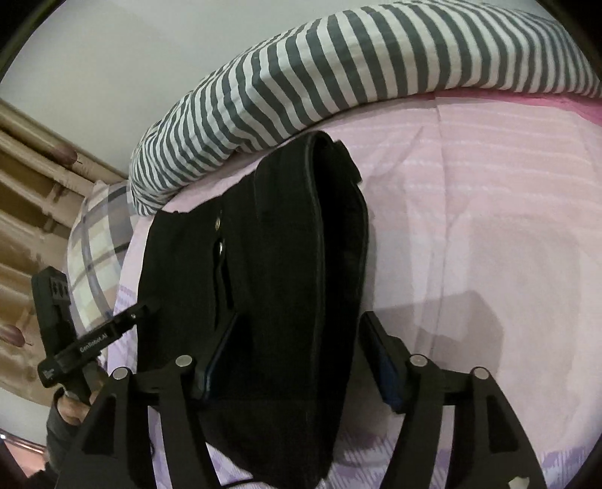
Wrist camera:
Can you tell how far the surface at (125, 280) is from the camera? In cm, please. 39.2 centimetres, roughly.
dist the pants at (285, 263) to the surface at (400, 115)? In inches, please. Looks like 6.3 inches.
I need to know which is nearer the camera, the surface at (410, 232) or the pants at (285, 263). The pants at (285, 263) is nearer.
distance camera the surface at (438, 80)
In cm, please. I'd estimate 11.7 centimetres.
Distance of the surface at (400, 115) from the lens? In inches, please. Maybe 6.0 inches.
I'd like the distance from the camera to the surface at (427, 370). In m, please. About 0.066 metres.
